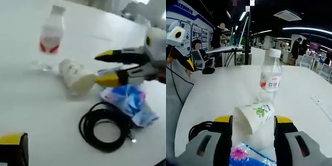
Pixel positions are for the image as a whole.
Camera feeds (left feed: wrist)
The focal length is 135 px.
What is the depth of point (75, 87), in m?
0.303
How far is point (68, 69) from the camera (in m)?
0.314
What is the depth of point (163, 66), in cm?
26.1
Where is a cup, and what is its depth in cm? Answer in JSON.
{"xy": [77, 76], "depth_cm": 29.5}
